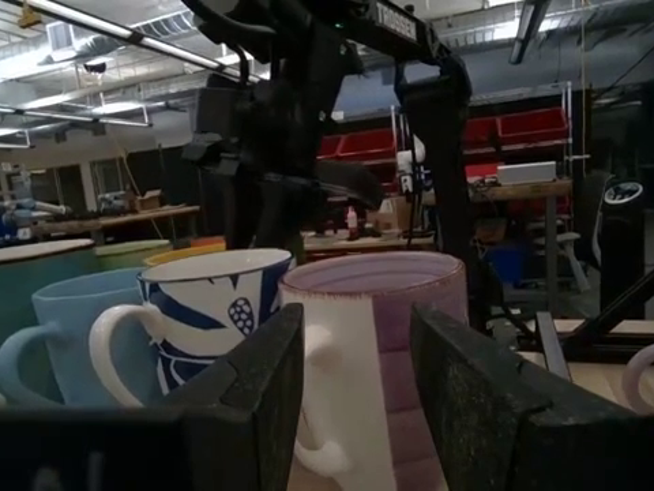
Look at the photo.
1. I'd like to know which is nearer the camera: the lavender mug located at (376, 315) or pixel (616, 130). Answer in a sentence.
That's the lavender mug located at (376, 315).
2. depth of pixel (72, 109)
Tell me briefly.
Close to 4.64 metres.
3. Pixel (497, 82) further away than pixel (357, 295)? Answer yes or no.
Yes
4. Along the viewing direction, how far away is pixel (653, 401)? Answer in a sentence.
The camera is 0.47 metres from pixel (653, 401).
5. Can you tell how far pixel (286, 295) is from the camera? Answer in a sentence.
It's 0.20 metres away.
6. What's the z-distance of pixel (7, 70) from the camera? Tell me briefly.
Somewhere near 4.02 metres.
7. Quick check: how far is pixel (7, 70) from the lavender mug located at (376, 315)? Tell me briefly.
About 5.12 metres.
